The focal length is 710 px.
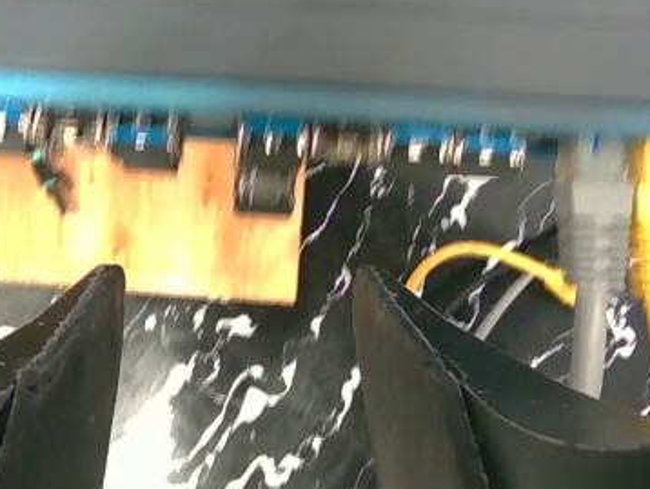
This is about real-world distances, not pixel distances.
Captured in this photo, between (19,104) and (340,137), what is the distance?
0.063 meters

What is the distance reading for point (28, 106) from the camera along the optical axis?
5.13 inches

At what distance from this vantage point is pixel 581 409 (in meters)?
0.081

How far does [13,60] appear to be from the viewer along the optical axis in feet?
0.404

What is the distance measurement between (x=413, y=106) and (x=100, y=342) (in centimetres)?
7.2

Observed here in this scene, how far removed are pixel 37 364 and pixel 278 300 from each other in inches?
13.66

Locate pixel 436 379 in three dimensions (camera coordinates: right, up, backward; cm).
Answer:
(1.4, -1.6, -9.1)

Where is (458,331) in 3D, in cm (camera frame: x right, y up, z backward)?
(2.0, -1.3, -11.1)

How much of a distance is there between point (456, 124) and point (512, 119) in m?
0.010

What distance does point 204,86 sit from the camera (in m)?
0.129

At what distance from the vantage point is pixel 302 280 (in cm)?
45.1

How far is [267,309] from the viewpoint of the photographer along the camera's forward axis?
1.464 ft

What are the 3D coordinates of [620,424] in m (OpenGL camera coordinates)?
(0.029, -0.017, -0.074)

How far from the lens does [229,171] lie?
434 millimetres

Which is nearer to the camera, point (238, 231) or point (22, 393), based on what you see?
point (22, 393)

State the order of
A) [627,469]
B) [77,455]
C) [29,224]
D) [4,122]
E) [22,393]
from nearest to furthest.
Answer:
[627,469]
[22,393]
[77,455]
[4,122]
[29,224]

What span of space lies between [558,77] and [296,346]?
13.06 inches

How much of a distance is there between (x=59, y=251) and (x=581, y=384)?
1.095 feet

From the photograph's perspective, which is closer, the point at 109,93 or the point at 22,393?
the point at 22,393

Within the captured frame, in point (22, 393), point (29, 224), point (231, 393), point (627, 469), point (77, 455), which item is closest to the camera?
point (627, 469)

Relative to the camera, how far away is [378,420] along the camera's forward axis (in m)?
0.127

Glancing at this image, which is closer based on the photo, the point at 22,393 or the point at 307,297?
the point at 22,393

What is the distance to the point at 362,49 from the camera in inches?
5.21
